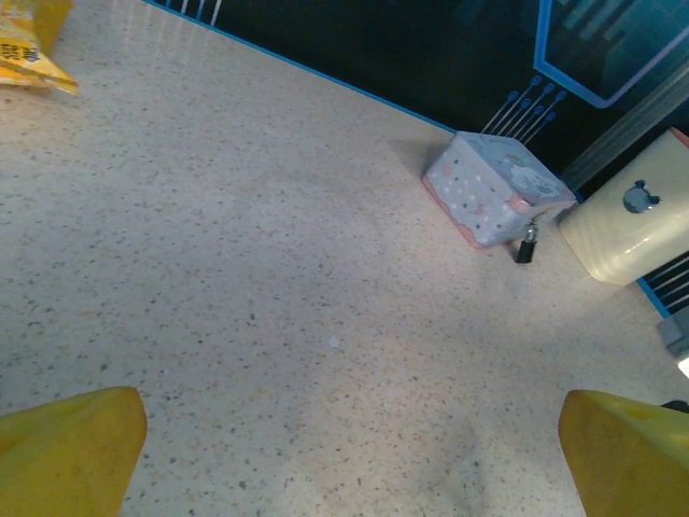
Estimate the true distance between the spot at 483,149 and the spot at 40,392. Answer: Approx. 0.478 meters.
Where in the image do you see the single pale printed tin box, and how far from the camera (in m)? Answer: 490,194, 0.476 meters
